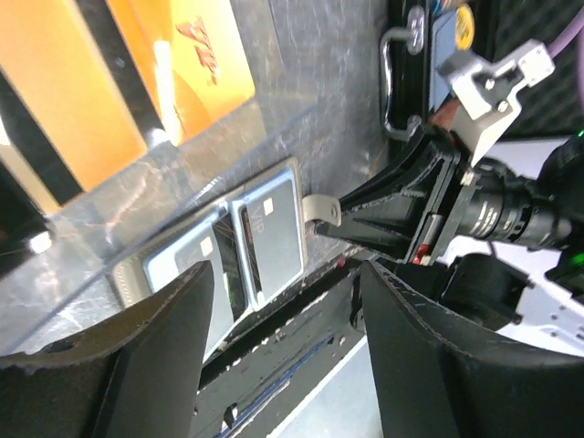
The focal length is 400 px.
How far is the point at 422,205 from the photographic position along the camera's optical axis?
29.8 cm

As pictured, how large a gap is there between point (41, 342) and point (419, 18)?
1.178 feet

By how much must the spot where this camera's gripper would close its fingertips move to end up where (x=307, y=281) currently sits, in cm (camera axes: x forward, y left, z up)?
(23.5, -1.7, -4.2)

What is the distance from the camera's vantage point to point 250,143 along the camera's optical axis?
269mm

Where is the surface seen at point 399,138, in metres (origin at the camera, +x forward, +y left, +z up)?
(0.401, -0.109, 0.082)

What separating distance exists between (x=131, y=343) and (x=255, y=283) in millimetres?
217

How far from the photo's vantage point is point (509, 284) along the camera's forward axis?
42.9 cm

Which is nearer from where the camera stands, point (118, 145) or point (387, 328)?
point (387, 328)

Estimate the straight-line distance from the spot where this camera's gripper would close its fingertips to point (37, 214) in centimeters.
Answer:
9.8

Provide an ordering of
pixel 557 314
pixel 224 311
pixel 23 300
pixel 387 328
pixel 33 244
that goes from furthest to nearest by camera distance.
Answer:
pixel 557 314
pixel 224 311
pixel 23 300
pixel 33 244
pixel 387 328

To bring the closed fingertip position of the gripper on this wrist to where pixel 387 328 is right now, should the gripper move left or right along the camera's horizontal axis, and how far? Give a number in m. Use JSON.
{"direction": "right", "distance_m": 0.028}

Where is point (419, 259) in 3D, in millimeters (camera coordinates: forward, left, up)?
(319, -103, -33)

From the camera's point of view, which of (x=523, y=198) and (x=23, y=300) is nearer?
(x=23, y=300)

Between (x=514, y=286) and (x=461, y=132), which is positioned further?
(x=514, y=286)

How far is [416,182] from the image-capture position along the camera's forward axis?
0.290 meters

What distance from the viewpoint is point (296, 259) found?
13.00 inches

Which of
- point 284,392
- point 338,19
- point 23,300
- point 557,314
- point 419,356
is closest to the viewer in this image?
point 419,356

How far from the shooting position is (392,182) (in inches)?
12.11

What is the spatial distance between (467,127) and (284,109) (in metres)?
0.132

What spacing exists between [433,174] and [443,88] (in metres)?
0.212

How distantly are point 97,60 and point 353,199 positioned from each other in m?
0.217

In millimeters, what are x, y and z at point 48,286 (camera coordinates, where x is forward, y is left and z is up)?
(187, 116, -32)

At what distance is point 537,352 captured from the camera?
0.065m

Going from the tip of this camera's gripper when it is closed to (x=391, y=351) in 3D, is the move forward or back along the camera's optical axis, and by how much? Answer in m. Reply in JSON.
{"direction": "back", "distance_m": 0.044}

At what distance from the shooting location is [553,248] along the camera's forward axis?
0.313 metres

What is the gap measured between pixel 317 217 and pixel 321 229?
12mm

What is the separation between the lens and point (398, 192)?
0.971 ft
